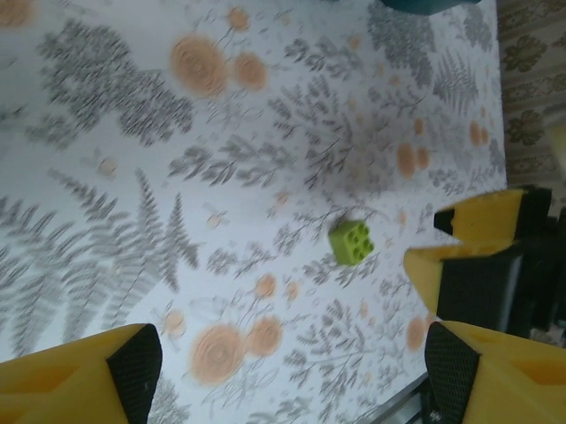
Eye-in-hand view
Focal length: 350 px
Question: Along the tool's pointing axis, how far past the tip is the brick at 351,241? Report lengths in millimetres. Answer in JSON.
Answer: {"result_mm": 185}

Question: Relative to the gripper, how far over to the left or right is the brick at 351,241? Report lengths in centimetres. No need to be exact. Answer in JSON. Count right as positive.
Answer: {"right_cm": 5}

